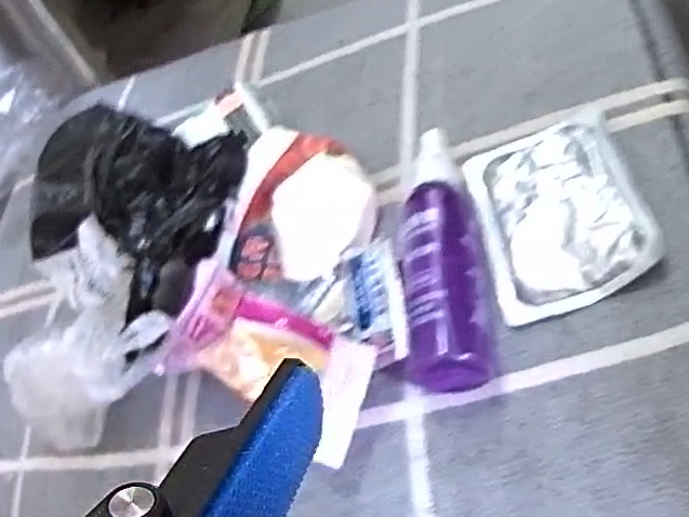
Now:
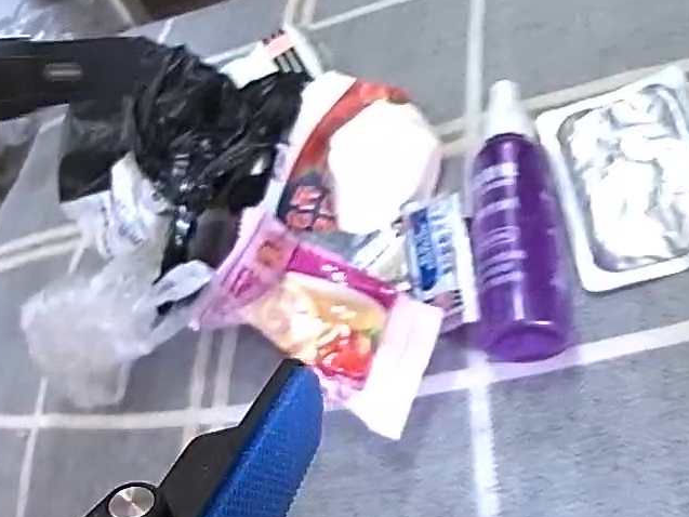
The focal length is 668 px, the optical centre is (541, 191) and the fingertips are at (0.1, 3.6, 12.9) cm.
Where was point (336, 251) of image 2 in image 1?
[282, 298]
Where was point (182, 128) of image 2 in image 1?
[138, 189]
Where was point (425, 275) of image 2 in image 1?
[362, 316]
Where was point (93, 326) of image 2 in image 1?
[69, 373]
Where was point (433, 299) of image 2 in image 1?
[369, 338]
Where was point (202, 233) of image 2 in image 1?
[165, 284]
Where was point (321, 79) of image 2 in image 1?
[267, 135]
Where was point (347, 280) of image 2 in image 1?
[289, 325]
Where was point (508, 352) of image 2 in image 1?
[438, 384]
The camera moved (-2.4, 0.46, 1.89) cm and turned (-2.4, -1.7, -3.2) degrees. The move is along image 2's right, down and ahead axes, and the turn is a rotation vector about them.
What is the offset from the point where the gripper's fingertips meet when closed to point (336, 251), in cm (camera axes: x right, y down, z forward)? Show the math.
Same point in image 1: (282, 298)
Lens distortion: too large to triangulate
Estimated depth ≈ 26.9 cm
Right of the camera ≈ -8.5 cm
Down from the camera ≈ 2.5 cm
From the fingertips = (right, down, depth) − fingertips = (-8.5, 2.5, 26.9) − (0.1, 3.6, 12.9) = (-8.6, -1.1, 14.0) cm
Between the fingers? no
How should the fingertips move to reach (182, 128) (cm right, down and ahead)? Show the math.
Same point in image 1: (138, 189)
Lens distortion: too large to triangulate
Estimated depth ≈ 24.2 cm
Right of the camera ≈ -14.6 cm
Down from the camera ≈ -2.6 cm
From the fingertips = (right, down, depth) − fingertips = (-14.6, -2.6, 24.2) − (0.1, 3.6, 12.9) = (-14.7, -6.2, 11.3) cm
Between the fingers? no
